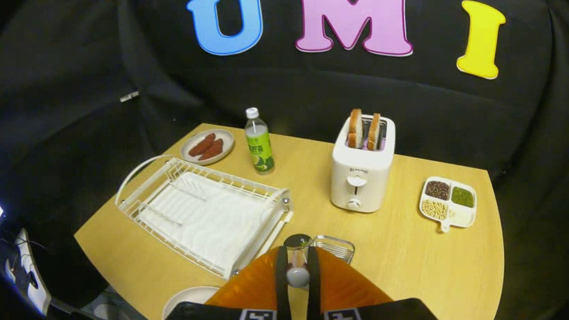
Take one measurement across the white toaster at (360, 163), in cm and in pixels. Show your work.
Physical size ≈ 11.0 cm
Edge pixels: (333, 162), (390, 165)
Apparent size = √((390 - 333)² + (165 - 162)²) = 57 px
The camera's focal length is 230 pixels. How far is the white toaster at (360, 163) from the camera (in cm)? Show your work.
Distance = focal length × physical size / apparent size = 230 × 11.0 / 57 = 44.4 cm
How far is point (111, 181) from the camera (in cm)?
81.9
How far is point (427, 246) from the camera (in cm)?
38.2
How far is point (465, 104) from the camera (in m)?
0.555
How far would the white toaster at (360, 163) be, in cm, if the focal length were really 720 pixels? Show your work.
Distance = focal length × physical size / apparent size = 720 × 11.0 / 57 = 138.9 cm
